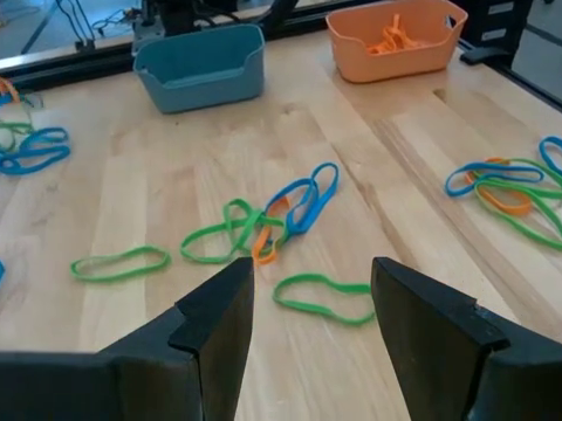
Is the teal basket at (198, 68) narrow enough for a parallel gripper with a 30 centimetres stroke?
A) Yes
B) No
A
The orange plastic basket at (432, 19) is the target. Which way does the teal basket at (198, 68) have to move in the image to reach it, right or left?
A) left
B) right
B
